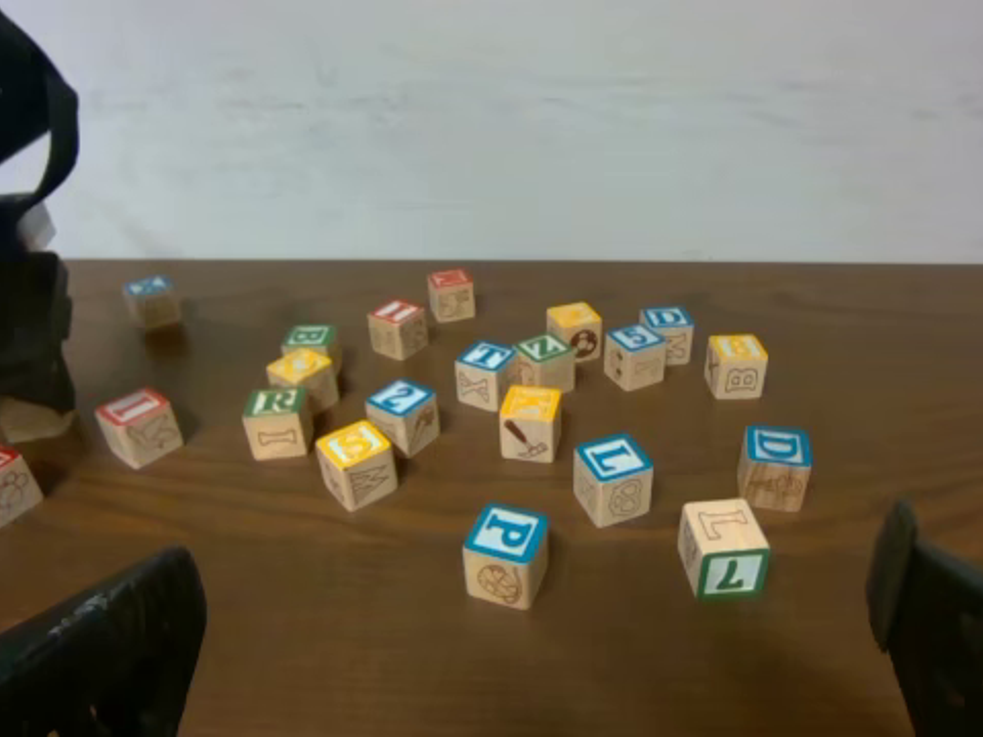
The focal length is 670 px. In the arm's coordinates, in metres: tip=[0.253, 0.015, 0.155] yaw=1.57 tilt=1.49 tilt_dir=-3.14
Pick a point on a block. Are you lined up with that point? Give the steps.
Block: pixel (504, 551)
Where the gripper would land if lowered vertically: below the picture
Gap right in the picture ~ -0.018 m
Gap up in the picture ~ 0.141 m
Picture right, in the arm's axes = (cos(yaw), sin(yaw)) = (cos(1.57), sin(1.57)) = (0.001, 1.000)
Picture up, in the arm's axes = (-sin(yaw), cos(yaw)) = (-1.000, 0.001)
Move = gap right * picture right + gap up * picture up = -0.018 * (0.001, 1.000) + 0.141 * (-1.000, 0.001) = (-0.141, -0.018) m
New position = tip + move = (0.253, 0.015) + (-0.141, -0.018) = (0.112, -0.003) m
Distance to move = sqrt((-0.141)**2 + (-0.018)**2) = 0.142 m
Lined up (within 0.02 m)? 0.142 >= 0.02, so no
